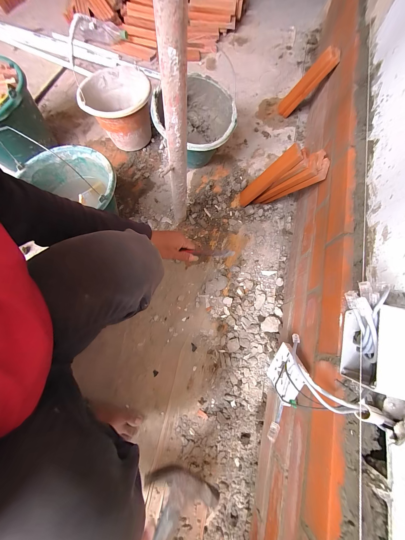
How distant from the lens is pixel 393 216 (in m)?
0.337

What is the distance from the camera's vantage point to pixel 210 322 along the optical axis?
59.6 centimetres

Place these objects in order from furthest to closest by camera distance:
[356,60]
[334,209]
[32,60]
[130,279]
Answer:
[32,60]
[356,60]
[334,209]
[130,279]

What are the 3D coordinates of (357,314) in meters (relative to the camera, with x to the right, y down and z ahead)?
(0.204, 0.059, 0.259)

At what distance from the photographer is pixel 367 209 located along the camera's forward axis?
400 millimetres

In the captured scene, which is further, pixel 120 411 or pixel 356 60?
pixel 356 60

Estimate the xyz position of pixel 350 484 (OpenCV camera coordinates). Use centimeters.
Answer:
(20.4, 29.5, 27.1)

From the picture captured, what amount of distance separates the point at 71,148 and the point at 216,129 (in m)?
0.494

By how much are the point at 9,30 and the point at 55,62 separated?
356mm

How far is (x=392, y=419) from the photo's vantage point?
0.896 ft

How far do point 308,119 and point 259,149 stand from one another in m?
0.299

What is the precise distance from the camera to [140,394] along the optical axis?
0.537m

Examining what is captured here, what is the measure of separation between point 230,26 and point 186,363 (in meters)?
1.570

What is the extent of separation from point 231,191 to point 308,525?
807mm

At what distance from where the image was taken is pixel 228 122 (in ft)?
2.248

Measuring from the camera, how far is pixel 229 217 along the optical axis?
71.1 cm

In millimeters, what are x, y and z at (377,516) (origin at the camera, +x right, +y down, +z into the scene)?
(222, 312, 250)

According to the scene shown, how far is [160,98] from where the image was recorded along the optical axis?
0.605 m

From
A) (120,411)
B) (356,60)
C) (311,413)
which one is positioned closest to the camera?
(311,413)

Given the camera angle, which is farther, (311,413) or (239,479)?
(239,479)

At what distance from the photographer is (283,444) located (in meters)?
0.422

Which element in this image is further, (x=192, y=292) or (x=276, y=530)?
(x=192, y=292)

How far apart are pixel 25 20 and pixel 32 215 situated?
169.0cm
